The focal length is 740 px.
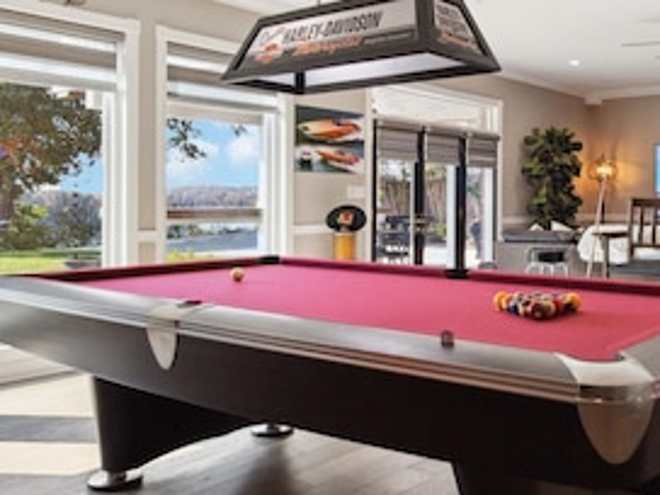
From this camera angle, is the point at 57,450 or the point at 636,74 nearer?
the point at 57,450

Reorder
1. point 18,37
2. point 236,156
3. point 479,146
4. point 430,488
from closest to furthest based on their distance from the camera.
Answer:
point 430,488
point 18,37
point 236,156
point 479,146

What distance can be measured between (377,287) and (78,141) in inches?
126

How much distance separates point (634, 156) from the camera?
9.58m

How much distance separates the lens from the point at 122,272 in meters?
3.20

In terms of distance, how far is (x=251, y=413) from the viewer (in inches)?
74.9

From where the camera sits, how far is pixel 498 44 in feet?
23.4

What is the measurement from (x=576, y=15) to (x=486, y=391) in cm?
536

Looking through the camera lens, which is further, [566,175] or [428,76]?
[566,175]

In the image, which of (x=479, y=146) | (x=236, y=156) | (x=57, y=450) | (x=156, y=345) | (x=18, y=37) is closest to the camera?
(x=156, y=345)

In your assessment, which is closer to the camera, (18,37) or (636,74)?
(18,37)

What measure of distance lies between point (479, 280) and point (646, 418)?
1.56m

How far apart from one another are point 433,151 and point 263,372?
6175 millimetres

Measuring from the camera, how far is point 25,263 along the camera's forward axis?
5.13m

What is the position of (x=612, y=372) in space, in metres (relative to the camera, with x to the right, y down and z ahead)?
(0.52, 0.23, 1.28)

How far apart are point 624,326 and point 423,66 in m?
1.50

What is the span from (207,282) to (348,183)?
3726 mm

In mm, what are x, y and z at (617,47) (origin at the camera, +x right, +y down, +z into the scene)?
(2879, -2008, 6996)

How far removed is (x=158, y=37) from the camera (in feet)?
17.5

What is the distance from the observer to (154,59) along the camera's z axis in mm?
5344

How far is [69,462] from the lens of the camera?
3.35m

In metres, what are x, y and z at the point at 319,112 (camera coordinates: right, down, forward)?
(-0.05, -1.14, 6.34)

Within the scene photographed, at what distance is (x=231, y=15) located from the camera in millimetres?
5837
